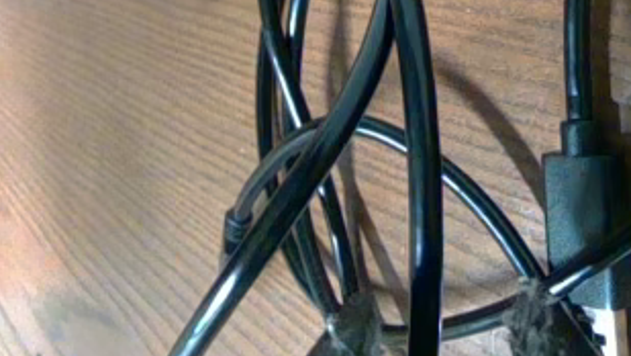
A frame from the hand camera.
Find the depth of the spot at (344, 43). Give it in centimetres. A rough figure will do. around 17 centimetres
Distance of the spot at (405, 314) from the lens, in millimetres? around 160 millimetres
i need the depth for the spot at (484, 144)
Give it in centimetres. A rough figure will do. around 13 centimetres
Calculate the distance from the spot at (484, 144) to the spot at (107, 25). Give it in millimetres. around 194 millimetres
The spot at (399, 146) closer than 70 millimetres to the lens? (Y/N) N
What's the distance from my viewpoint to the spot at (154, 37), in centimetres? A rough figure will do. around 25 centimetres
